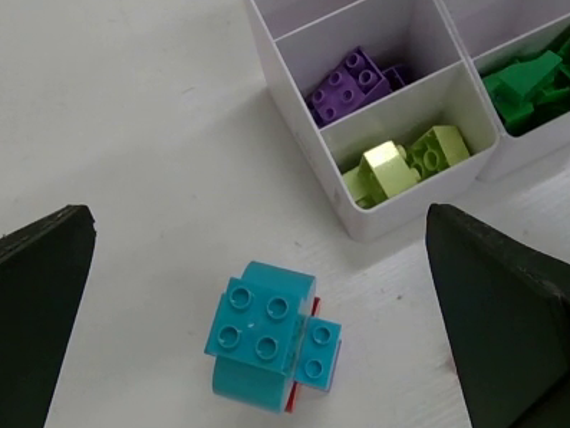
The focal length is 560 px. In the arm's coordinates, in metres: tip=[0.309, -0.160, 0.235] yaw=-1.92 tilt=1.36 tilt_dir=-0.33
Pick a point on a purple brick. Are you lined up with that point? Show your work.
Purple brick: at (353, 84)
Where the gripper would land if lowered straight down: (286, 295)
Error right in the picture ≈ 0.038 m
Error up in the picture ≈ 0.141 m
Picture right, in the arm's axes = (cos(yaw), sin(yaw)) = (cos(-1.92), sin(-1.92)) = (-0.342, -0.940)
Picture up, in the arm's axes = (-sin(yaw), cos(yaw)) = (0.940, -0.342)
Move = error right × picture right + error up × picture up = 0.038 × (-0.342, -0.940) + 0.141 × (0.940, -0.342) = (0.120, -0.084) m
Goal = tip + move = (0.309, -0.160) + (0.120, -0.084) = (0.429, -0.244) m
Distance to move = √(0.120² + (-0.084)²) = 0.146 m
Lined up (within 0.02 m)? 0.146 ≥ 0.02, so no
